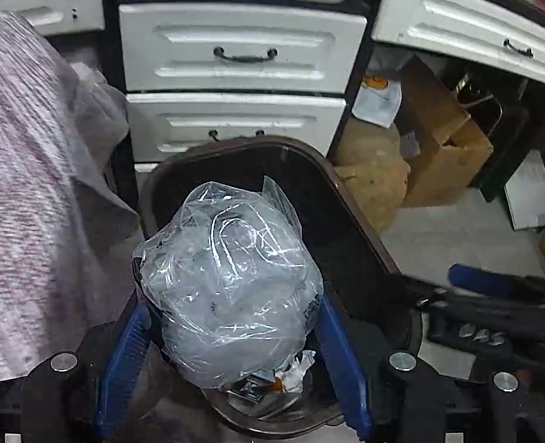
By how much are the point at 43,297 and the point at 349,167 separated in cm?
85.8

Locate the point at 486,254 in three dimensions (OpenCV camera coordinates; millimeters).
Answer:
(729, 119, 1089)

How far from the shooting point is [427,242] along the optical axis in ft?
3.519

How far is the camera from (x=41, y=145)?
147 mm

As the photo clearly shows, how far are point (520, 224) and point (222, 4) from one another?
1283 mm

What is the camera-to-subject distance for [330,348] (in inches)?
3.87

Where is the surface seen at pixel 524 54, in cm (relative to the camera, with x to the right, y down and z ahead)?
(60.2, -36.9, 64.1)

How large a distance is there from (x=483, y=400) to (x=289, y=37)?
62.5cm

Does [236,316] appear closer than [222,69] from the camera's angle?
Yes

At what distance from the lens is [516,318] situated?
0.436 feet

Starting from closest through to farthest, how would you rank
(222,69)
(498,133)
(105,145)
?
(105,145), (222,69), (498,133)

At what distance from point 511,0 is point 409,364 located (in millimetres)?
820

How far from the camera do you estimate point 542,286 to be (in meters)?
0.189

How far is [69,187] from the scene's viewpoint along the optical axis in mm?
141

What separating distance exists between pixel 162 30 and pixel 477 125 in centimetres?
97.5

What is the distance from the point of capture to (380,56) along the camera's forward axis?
3.132 feet

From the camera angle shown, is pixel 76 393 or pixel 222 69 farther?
pixel 222 69

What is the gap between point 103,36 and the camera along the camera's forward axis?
0.509 meters

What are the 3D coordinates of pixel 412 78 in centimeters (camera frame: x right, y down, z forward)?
(44.1, -43.0, 101.4)

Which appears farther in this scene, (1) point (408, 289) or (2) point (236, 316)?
(1) point (408, 289)

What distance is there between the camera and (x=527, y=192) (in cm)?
122.7

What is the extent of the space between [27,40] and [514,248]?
4.714 ft

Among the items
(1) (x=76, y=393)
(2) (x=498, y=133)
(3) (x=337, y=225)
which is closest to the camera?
(1) (x=76, y=393)
